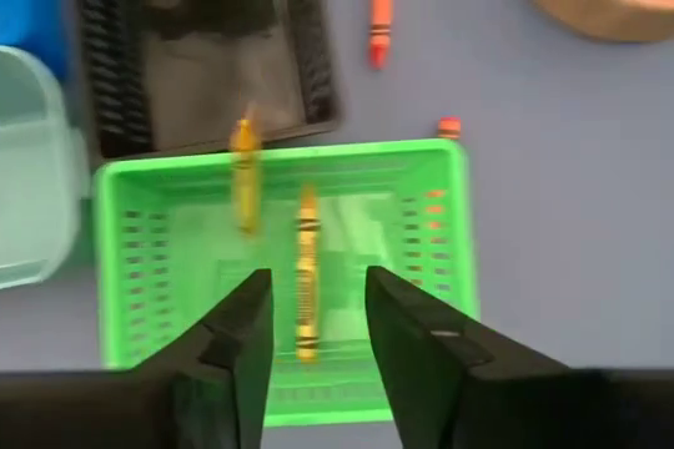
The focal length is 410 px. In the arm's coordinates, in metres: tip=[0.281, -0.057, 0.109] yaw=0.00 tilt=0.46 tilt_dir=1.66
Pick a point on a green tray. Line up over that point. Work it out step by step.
Green tray: pixel (119, 261)
Spot straight below the gripper: (307, 279)
Offset right in the image ≈ -0.080 m
Offset up in the image ≈ 0.009 m
Image right, in the arm's axes = (cos(yaw), sin(yaw)) = (cos(0.00), sin(0.00)) = (1.000, 0.000)
Image up, in the arm's axes = (-sin(yaw), cos(yaw)) = (0.000, 1.000)
Move = offset right × image right + offset up × image up = -0.080 × (1.000, 0.000) + 0.009 × (0.000, 1.000) = (-0.080, 0.009) m
Target = tip + move = (0.281, -0.057) + (-0.080, 0.009) = (0.201, -0.048) m
Length of the move = √((-0.080)² + 0.009²) = 0.081 m
Lined up already (within 0.02 m)? 0.081 ≥ 0.02, so no
